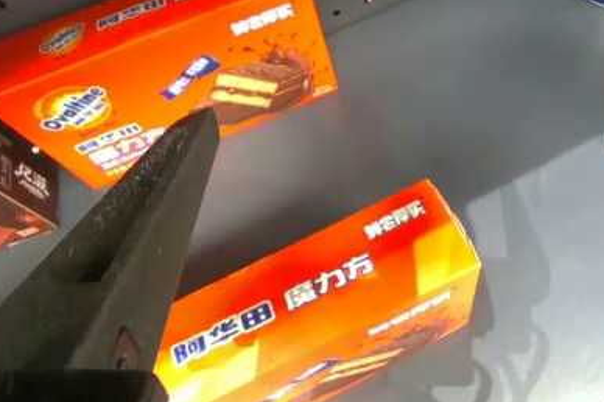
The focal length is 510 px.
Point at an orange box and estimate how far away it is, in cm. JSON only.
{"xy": [207, 41], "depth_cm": 27.2}
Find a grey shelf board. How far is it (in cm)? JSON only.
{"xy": [494, 72], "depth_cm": 34.6}
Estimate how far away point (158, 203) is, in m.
0.088
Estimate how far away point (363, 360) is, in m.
0.214
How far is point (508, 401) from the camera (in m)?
0.247
